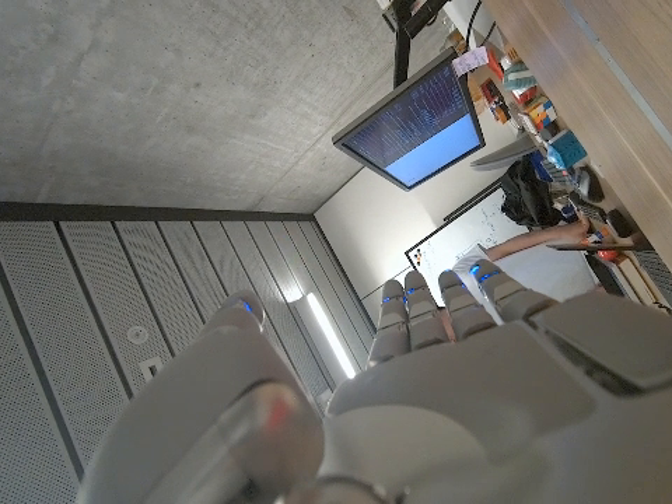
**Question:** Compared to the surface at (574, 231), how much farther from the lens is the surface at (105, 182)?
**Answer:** 33.3 centimetres

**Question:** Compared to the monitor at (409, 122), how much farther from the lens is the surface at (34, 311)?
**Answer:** 26.8 centimetres

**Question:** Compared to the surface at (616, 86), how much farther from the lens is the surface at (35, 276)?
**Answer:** 89.8 centimetres

